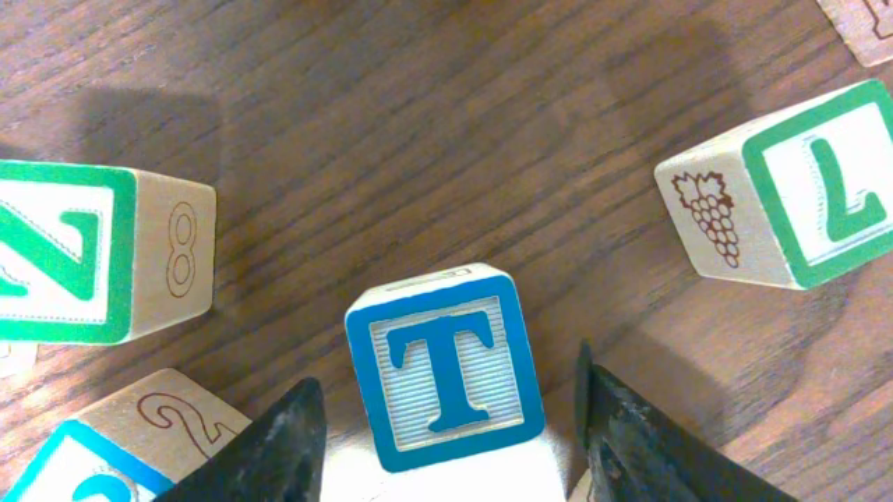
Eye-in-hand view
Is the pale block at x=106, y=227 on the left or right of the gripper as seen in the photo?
left
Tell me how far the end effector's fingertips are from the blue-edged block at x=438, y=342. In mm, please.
26
